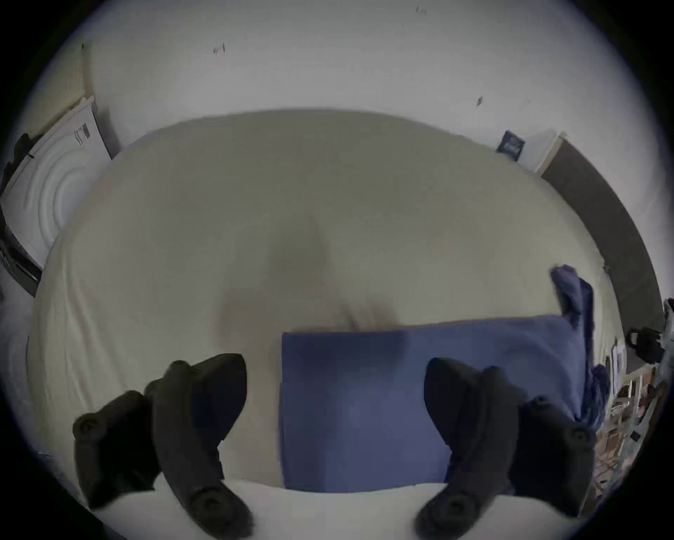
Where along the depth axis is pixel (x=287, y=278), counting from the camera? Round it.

around 18 centimetres

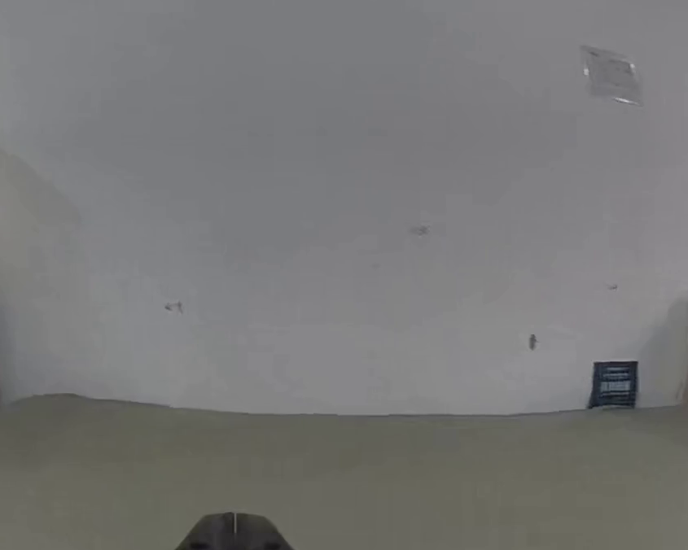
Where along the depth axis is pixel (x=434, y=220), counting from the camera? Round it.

around 119 centimetres

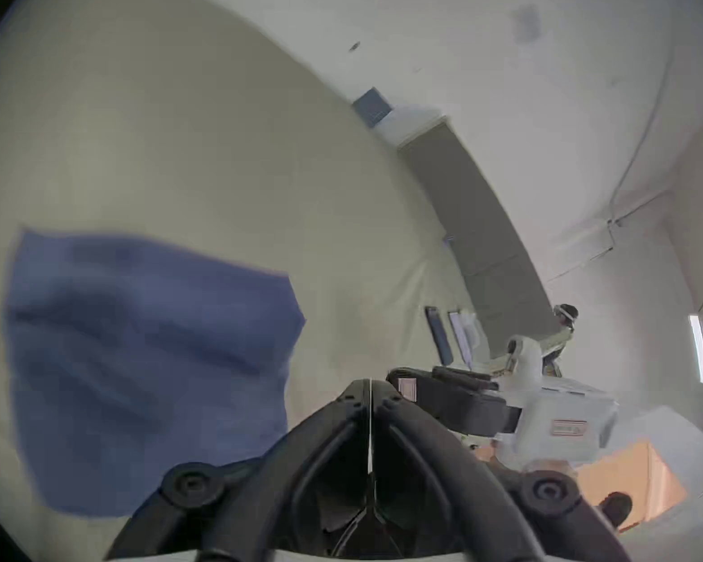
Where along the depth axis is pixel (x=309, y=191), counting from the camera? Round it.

around 39 centimetres

